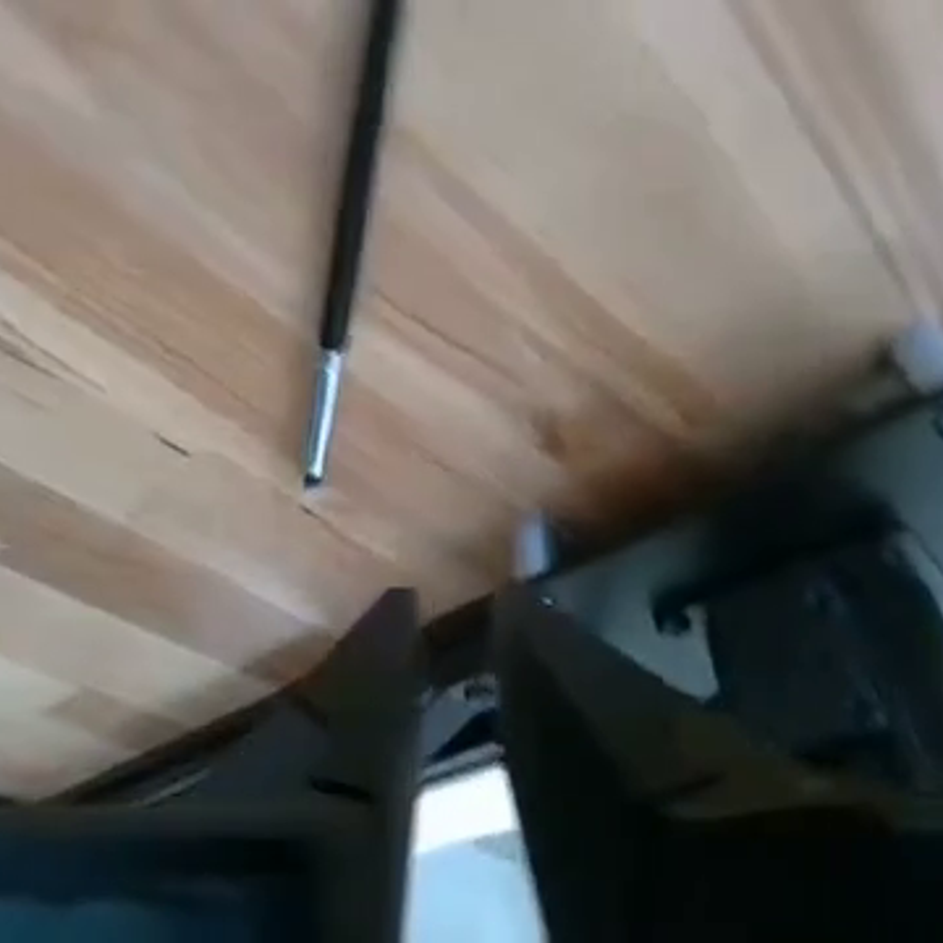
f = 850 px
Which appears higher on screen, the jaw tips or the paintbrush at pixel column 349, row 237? the paintbrush at pixel column 349, row 237
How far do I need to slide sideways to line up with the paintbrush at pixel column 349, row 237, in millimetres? left 18
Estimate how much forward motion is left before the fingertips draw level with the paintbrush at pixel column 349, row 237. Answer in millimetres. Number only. 74
